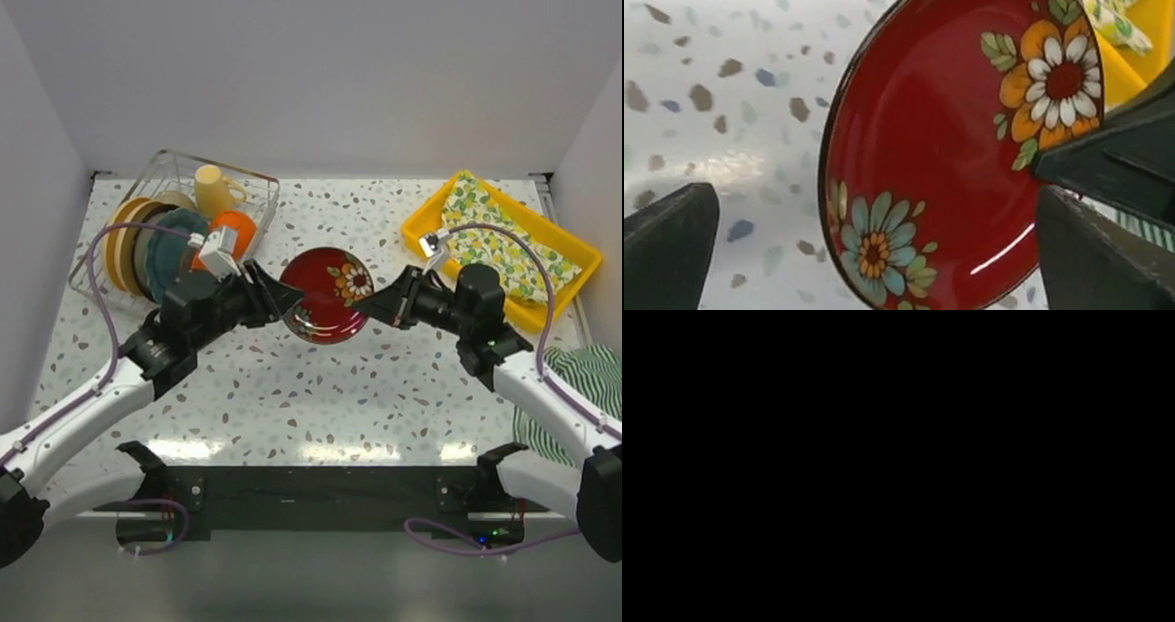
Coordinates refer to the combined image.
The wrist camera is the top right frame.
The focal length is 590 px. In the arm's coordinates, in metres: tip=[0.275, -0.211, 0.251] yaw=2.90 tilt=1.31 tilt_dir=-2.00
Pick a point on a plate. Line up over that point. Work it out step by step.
Plate: at (942, 145)
Going straight down, the gripper lands at: (637, 286)
Gap right in the picture ≈ 0.069 m
Gap up in the picture ≈ 0.045 m
Picture right, in the arm's axes = (cos(yaw), sin(yaw)) = (cos(2.90), sin(2.90)) = (-0.971, 0.239)
Picture up, in the arm's axes = (-sin(yaw), cos(yaw)) = (-0.239, -0.971)
Move = gap right × picture right + gap up × picture up = 0.069 × (-0.971, 0.239) + 0.045 × (-0.239, -0.971) = (-0.078, -0.027) m
New position = tip + move = (0.275, -0.211) + (-0.078, -0.027) = (0.197, -0.238) m
Length of the move = √((-0.078)² + (-0.027)²) = 0.083 m
Lined up to begin with (within 0.02 m)? 0.083 ≥ 0.02, so no
